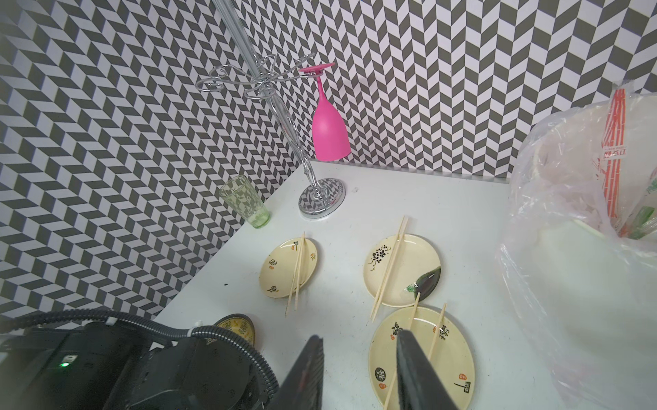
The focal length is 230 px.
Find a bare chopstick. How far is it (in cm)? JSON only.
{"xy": [400, 240], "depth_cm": 50.3}
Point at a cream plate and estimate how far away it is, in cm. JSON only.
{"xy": [452, 362], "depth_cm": 33.7}
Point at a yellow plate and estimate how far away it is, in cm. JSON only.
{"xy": [418, 259], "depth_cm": 46.7}
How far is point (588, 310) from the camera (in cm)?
16.0
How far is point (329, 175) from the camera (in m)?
0.763
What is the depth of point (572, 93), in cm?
36.4
